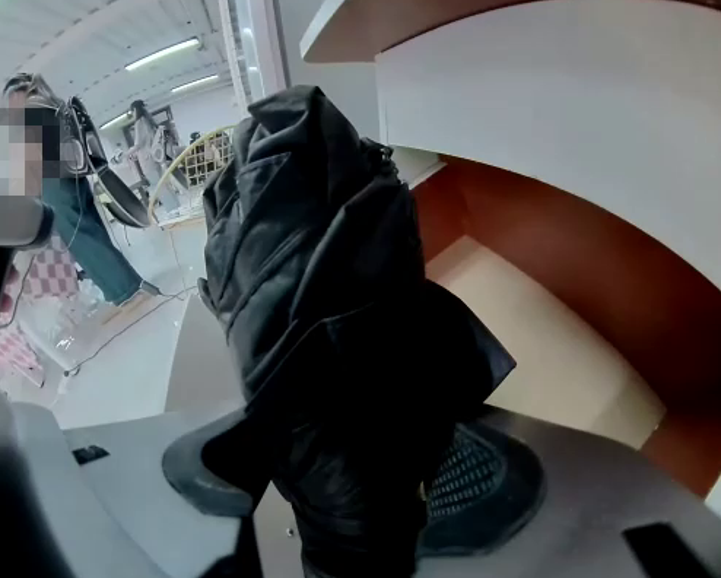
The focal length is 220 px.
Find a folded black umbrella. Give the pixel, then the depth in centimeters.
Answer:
(330, 346), 7.0 centimeters

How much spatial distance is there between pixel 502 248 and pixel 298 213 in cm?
22.7

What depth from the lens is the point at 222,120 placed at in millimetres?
3783

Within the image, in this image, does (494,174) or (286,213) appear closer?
(286,213)

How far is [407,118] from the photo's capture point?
135 mm

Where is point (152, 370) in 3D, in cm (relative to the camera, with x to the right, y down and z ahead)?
(-110.1, 43.7, 86.9)

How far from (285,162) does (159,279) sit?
83.04 inches

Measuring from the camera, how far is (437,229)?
243 mm

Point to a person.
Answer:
(85, 238)

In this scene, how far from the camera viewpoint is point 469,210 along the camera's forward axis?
0.741 feet

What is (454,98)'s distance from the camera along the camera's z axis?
0.091 m

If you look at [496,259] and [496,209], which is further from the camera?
[496,259]

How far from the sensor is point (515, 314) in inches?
7.37

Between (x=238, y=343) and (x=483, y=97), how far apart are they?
150mm

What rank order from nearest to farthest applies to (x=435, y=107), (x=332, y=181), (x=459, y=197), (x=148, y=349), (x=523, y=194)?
(x=332, y=181) < (x=435, y=107) < (x=523, y=194) < (x=459, y=197) < (x=148, y=349)

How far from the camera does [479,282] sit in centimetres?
22.3

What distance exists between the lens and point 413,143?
0.479 feet

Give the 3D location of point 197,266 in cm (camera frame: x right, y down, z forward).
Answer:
(-126.2, -17.6, 147.8)
